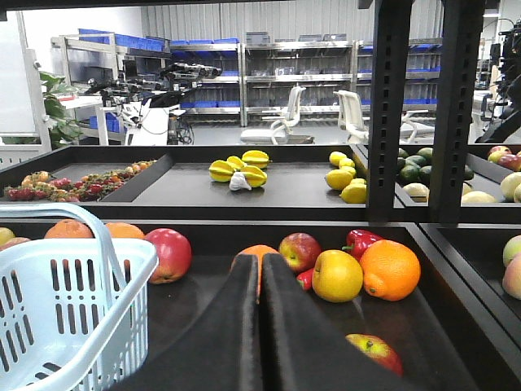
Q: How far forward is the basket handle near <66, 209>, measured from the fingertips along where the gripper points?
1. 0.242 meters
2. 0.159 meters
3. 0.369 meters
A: 1. 0.242 meters
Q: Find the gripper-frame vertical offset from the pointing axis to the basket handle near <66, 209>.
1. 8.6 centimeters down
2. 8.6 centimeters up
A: 1. 8.6 centimeters down
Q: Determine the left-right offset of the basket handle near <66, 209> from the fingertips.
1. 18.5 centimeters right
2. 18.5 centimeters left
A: 2. 18.5 centimeters left
